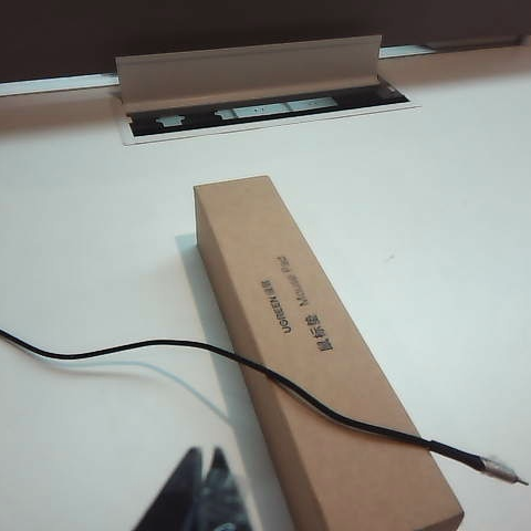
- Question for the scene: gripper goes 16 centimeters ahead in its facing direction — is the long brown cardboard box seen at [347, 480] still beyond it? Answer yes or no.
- no
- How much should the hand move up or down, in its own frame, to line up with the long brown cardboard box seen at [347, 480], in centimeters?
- Shift 12.8 centimeters down.
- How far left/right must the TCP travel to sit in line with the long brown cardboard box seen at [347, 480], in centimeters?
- Close to 5.3 centimeters right.
